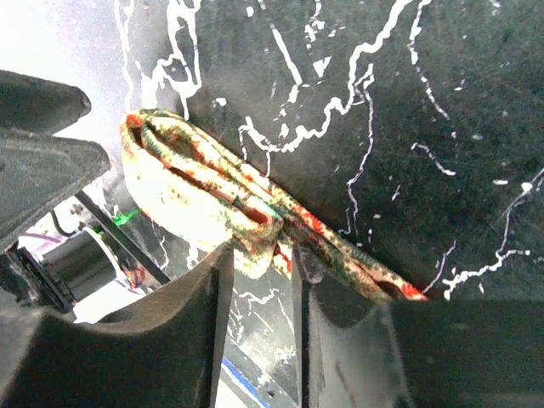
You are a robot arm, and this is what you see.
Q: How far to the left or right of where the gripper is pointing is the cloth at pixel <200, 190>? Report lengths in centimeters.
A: left 2.4 cm
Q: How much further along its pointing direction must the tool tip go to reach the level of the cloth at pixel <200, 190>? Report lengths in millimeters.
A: 20 mm
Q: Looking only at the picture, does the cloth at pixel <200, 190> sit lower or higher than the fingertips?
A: higher
